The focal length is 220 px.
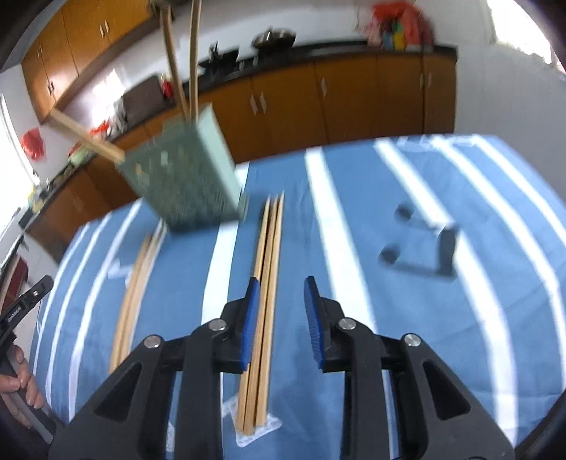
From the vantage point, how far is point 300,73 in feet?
3.363

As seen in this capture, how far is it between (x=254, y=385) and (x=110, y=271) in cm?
31.7

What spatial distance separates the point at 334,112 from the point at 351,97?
16.0cm

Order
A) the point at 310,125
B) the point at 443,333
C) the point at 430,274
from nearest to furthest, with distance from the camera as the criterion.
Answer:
1. the point at 443,333
2. the point at 430,274
3. the point at 310,125

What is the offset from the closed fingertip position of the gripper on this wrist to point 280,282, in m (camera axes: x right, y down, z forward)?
(-0.002, 0.014, 0.079)

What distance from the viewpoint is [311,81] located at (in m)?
1.070

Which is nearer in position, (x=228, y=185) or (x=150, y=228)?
(x=228, y=185)

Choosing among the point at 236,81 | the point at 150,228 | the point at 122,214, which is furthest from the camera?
the point at 236,81

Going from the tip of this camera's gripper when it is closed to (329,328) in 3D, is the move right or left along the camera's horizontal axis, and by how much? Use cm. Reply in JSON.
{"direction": "right", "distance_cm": 1.7}

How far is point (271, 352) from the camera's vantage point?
162 millimetres

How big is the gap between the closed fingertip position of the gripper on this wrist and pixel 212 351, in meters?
0.069

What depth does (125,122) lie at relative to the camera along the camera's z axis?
1.421m

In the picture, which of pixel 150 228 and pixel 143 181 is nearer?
pixel 143 181

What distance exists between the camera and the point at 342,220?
24.5 cm

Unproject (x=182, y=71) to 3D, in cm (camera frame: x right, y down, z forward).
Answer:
(-82.2, -131.5, 129.9)

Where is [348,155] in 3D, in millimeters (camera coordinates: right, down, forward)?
(111, -127, 339)

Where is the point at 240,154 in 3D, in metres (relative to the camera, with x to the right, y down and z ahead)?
(-0.278, -0.510, 1.385)

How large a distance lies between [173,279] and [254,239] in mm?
114

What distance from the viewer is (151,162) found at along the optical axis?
208 millimetres

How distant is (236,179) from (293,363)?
22.7cm

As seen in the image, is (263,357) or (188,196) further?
(188,196)

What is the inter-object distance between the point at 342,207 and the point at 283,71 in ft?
3.847

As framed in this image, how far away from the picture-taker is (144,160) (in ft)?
0.669

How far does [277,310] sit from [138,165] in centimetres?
22.3

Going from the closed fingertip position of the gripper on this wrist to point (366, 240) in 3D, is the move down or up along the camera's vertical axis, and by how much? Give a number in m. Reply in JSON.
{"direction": "up", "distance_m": 0.026}

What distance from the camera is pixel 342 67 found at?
1.001 meters

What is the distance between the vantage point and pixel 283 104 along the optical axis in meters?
1.166
